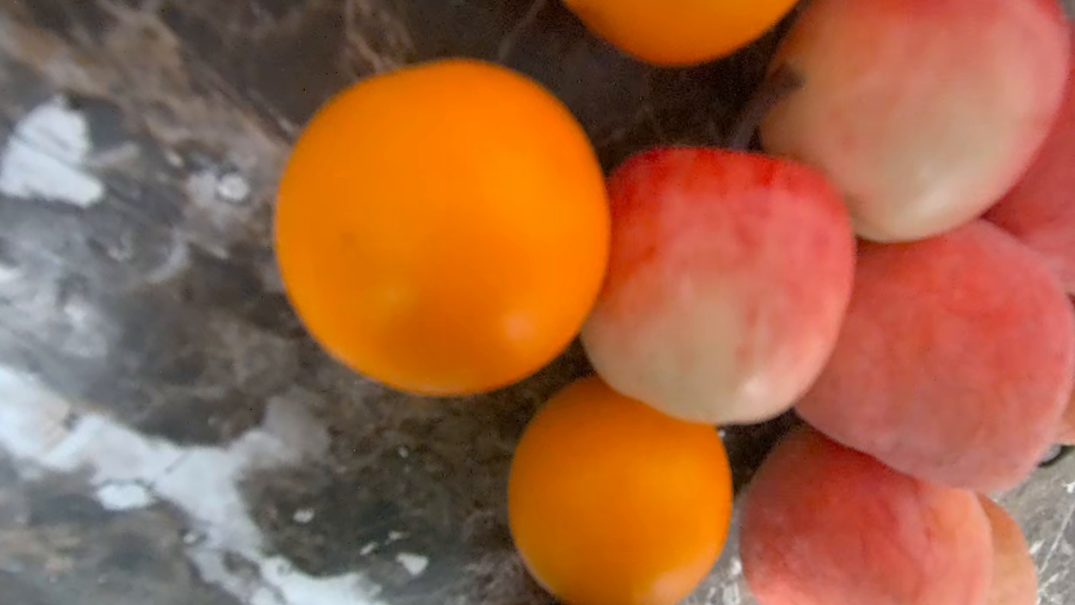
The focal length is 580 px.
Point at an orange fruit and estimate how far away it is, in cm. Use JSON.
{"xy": [620, 477], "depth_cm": 7.7}
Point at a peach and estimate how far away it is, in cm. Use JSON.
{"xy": [941, 388], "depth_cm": 8.1}
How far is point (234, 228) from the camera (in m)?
0.068
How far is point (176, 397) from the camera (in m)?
0.072
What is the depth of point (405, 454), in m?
0.089
